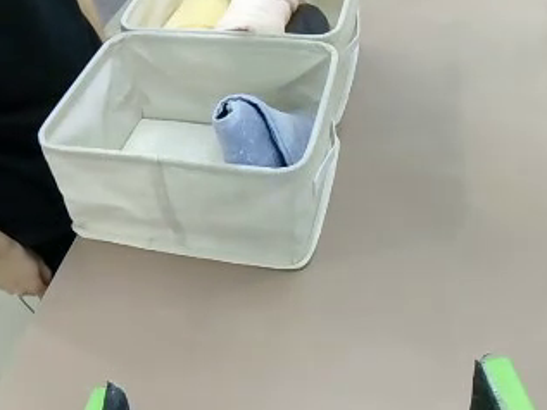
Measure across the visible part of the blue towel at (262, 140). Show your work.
Real size ≈ 5.7 cm
Endpoints: (260, 166), (265, 104)
Size in the image = √((265 − 260)² + (166 − 104)²) = 62 px
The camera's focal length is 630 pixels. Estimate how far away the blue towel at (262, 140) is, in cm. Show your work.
Distance = focal length × real size ÷ size in the image = 630 × 5.7 ÷ 62 = 57.9 cm
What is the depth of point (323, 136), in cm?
62.0
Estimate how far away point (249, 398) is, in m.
0.553
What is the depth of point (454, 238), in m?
0.649
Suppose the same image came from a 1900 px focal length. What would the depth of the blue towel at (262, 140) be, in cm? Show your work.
Distance = focal length × real size ÷ size in the image = 1900 × 5.7 ÷ 62 = 174.7 cm
